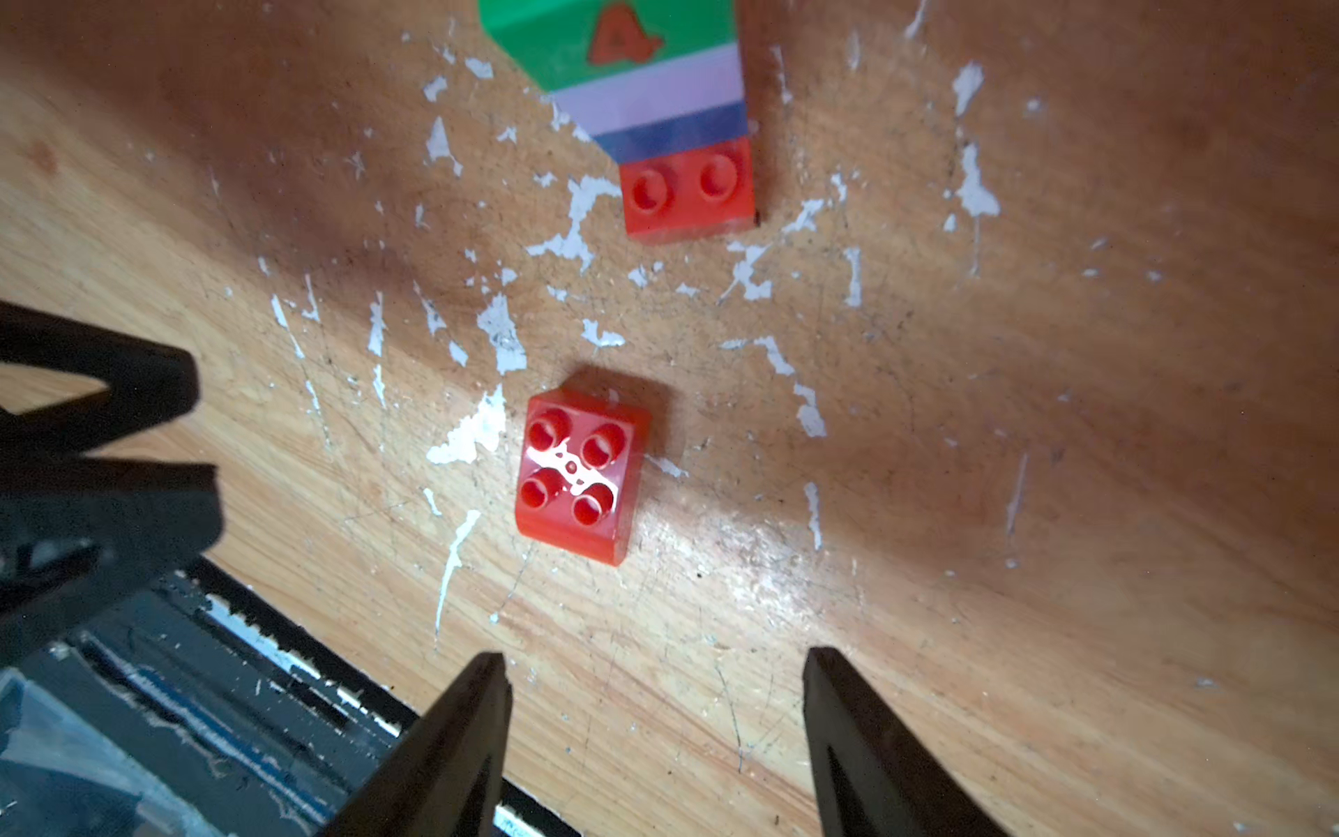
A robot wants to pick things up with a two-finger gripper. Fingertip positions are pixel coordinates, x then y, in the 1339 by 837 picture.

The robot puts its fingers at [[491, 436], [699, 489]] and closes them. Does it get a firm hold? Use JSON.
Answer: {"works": true}

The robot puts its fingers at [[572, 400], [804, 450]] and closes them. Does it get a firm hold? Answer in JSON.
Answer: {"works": false, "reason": "finger_hits_object"}

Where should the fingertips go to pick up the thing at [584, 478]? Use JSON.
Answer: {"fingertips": [[511, 449], [673, 495]]}

